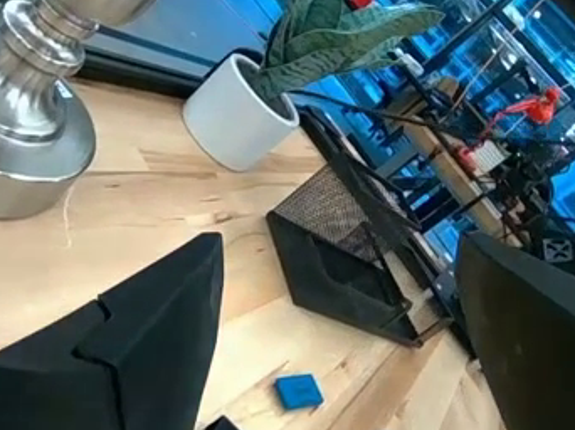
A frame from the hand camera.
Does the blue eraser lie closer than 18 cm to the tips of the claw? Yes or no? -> no
